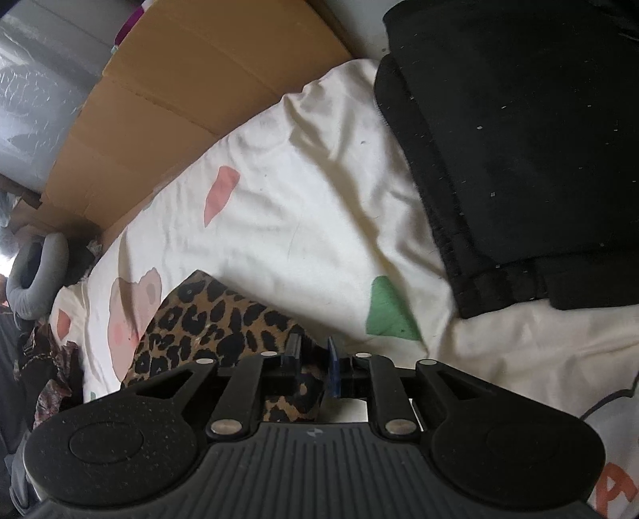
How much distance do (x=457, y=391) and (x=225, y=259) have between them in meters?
0.243

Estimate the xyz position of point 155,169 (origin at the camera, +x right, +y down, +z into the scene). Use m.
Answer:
(-0.276, -0.177, 0.442)

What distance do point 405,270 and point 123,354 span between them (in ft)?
1.279

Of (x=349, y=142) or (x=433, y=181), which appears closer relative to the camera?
(x=433, y=181)

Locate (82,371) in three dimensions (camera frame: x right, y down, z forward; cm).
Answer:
(-49.1, 21.0, 45.9)

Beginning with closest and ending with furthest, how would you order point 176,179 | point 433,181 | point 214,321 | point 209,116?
point 433,181 < point 214,321 < point 209,116 < point 176,179

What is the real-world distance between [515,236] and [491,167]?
4.0 cm

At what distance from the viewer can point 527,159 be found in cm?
11.7

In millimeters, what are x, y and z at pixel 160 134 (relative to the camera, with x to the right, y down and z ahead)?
(-229, -203, 364)

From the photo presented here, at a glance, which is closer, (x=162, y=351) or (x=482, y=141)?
(x=482, y=141)

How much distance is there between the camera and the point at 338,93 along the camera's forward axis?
0.241 meters

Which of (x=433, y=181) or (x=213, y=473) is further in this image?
(x=433, y=181)

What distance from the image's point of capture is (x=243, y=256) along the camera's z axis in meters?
0.262

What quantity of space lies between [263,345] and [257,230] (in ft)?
0.396

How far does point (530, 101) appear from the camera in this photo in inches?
4.48

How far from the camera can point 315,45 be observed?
24.9cm

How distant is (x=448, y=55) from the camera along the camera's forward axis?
151mm

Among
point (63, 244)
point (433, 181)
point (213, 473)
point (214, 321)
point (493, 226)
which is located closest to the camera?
point (213, 473)

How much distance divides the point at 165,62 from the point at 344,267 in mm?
299

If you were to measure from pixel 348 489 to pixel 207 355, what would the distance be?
0.586 ft

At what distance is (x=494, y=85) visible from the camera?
12.9 cm

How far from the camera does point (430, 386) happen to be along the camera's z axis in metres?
0.072

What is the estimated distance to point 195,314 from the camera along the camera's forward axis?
226 mm
